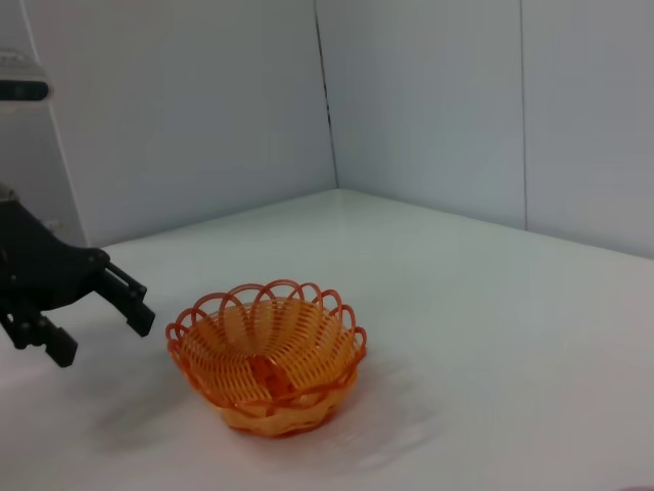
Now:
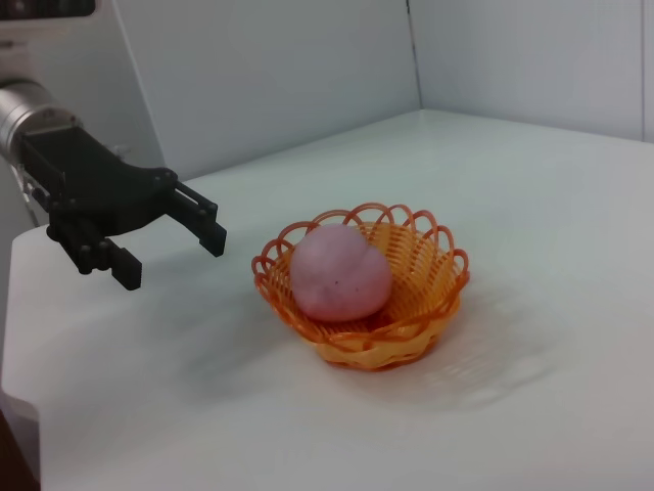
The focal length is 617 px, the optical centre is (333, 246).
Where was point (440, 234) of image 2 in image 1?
[344, 313]
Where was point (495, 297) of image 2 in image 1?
[390, 369]
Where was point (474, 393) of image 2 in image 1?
[365, 458]
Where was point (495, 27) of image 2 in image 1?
[404, 121]
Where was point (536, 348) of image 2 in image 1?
[422, 416]
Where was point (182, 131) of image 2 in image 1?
[104, 196]
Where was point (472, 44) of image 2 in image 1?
[384, 134]
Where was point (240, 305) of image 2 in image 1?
[151, 372]
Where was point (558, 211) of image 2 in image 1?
[450, 291]
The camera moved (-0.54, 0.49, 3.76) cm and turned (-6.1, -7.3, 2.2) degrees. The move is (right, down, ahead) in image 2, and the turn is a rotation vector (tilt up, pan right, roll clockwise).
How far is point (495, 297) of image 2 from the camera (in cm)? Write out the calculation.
Same point in image 1: (390, 369)
Lens distortion: small
Corrected for the turn = (390, 369) rotated by (6.1, 7.3, -2.2) degrees = (473, 300)
Parallax in x = 473 − 495 = -22 px
Pixels from centre = 473 − 333 = 140 px
Depth = (focal length × move right − pixels from centre × move ahead) ÷ parallax = (617 × (-0.54) − 140 × 3.76) ÷ (-22) = (-333.18 − 526.4) ÷ (-22) = -859.58 ÷ (-22) = 39.1 cm
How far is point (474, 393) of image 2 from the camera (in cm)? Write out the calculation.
Same point in image 1: (365, 458)
Lens distortion: small
Corrected for the turn = (365, 458) rotated by (6.1, 7.3, -2.2) degrees = (449, 387)
Parallax in x = 449 − 474 = -25 px
Pixels from centre = 449 − 333 = 116 px
Depth = (focal length × move right − pixels from centre × move ahead) ÷ parallax = (617 × (-0.54) − 116 × 3.76) ÷ (-25) = (-333.18 − 436.16) ÷ (-25) = -769.34 ÷ (-25) = 30.8 cm
